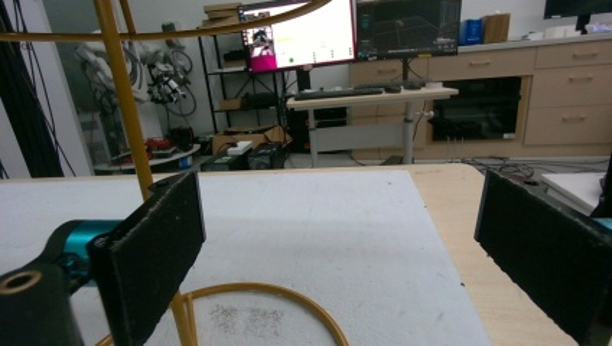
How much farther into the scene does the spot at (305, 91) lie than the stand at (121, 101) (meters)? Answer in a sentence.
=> That's about 1.64 meters.
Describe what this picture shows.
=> Two black gripper jaws reach over a table with a white surface and a gold-coloured wire frame, in a lab with monitors on a desk, shelving, wooden cabinets and a white robot arm in the background.
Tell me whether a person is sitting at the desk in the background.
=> No, nobody is sitting there.
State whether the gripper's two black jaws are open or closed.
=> Wide open
